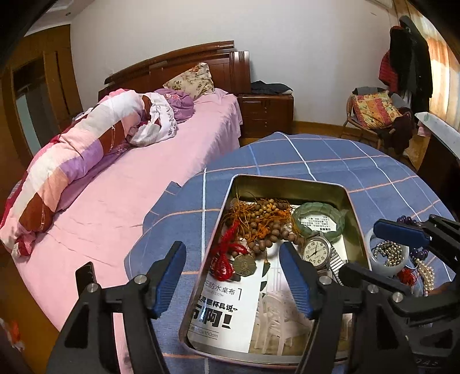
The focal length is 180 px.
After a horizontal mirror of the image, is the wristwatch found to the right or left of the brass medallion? left
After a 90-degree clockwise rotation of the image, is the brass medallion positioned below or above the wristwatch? above
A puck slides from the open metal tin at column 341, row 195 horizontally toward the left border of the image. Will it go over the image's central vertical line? yes
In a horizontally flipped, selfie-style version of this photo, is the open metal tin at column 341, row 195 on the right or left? left
